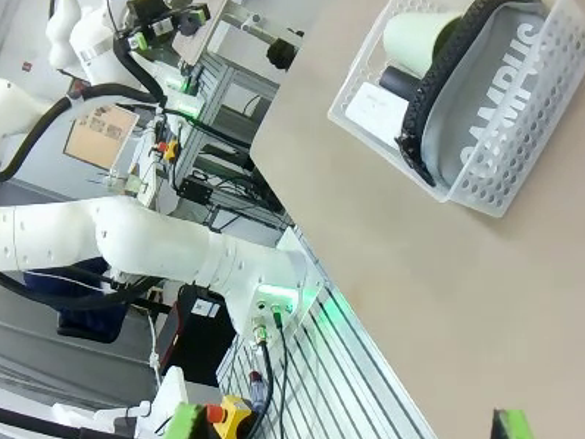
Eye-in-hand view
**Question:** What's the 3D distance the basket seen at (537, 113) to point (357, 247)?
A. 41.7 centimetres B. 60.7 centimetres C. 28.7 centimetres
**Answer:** C. 28.7 centimetres

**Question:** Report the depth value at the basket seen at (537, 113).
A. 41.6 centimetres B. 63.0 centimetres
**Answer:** A. 41.6 centimetres

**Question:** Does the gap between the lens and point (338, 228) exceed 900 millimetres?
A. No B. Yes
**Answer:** A. No

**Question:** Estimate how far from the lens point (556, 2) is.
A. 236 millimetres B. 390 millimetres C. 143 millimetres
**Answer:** B. 390 millimetres

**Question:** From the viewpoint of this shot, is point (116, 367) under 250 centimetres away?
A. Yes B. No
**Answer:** B. No

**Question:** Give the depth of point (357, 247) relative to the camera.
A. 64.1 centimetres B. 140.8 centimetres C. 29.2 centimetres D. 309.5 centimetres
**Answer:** A. 64.1 centimetres

